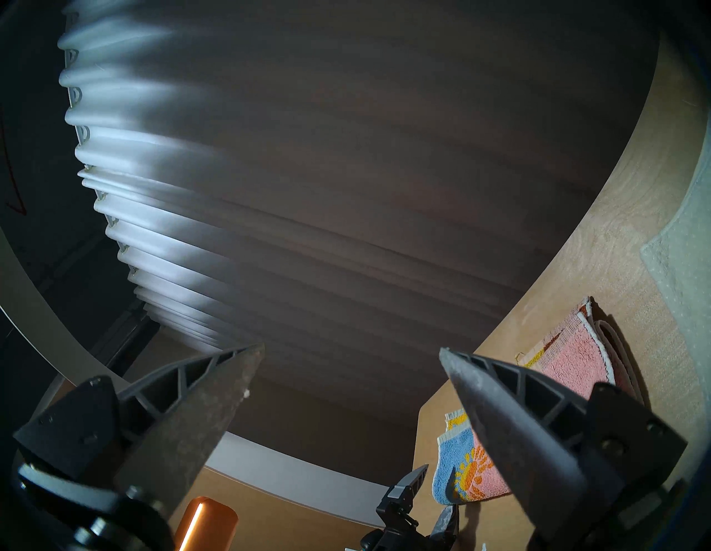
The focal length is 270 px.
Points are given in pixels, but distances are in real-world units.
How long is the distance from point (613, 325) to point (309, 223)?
102.5 cm

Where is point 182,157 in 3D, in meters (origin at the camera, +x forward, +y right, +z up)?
(1.088, -0.736, 0.506)

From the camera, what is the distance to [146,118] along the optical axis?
1.008m

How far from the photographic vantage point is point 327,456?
202.2cm

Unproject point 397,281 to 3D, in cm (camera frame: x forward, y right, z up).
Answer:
(117.8, 20.0, -3.5)

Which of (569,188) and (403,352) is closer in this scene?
(569,188)

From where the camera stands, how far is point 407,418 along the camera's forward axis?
2.035 m

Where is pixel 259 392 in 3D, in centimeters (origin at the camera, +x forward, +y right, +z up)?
(225.0, -79.3, -102.2)

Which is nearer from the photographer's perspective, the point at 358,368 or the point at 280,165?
the point at 280,165

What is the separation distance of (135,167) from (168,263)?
0.643 m

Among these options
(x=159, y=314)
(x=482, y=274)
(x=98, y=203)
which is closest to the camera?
(x=482, y=274)

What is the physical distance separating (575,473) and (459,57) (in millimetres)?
869

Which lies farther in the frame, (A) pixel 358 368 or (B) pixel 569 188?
(A) pixel 358 368

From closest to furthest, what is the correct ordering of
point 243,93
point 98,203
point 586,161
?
point 586,161 → point 243,93 → point 98,203

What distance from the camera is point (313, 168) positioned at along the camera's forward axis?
957 mm

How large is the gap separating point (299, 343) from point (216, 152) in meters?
1.203

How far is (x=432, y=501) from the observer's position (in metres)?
0.470

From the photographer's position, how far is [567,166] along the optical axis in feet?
2.362

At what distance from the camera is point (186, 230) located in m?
1.367

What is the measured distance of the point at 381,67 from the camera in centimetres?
68.9

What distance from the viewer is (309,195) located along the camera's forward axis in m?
1.033

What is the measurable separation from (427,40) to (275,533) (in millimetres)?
2419

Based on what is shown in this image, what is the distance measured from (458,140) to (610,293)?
0.670 metres
